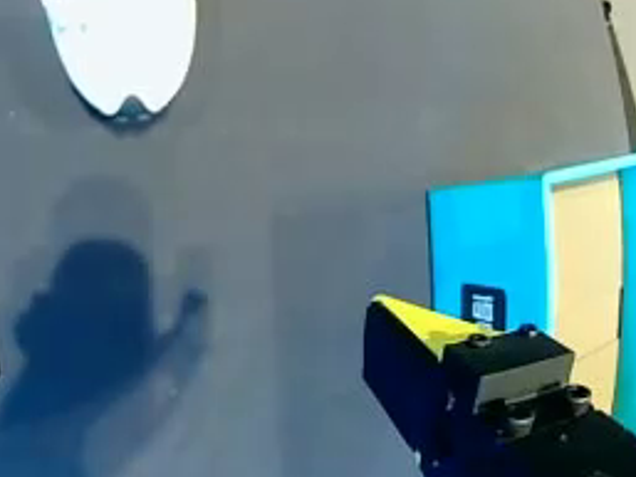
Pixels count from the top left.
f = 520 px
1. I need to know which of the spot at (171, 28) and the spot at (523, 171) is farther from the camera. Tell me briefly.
Farther: the spot at (523, 171)
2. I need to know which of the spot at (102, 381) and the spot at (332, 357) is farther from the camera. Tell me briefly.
Farther: the spot at (332, 357)
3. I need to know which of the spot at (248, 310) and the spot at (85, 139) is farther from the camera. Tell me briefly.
Farther: the spot at (248, 310)
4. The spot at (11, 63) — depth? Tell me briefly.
The spot at (11, 63) sits about 31.6 cm away.
